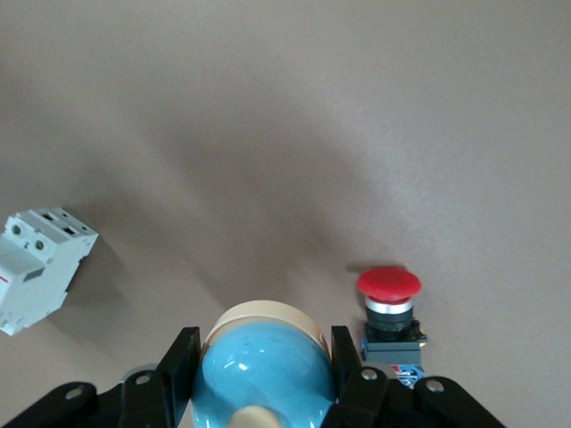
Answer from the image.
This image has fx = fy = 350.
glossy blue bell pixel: [262, 374]
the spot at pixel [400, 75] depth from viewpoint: 21.2 cm
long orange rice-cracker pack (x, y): no long orange rice-cracker pack visible
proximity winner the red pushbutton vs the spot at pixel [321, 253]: the red pushbutton
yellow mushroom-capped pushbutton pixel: no yellow mushroom-capped pushbutton visible
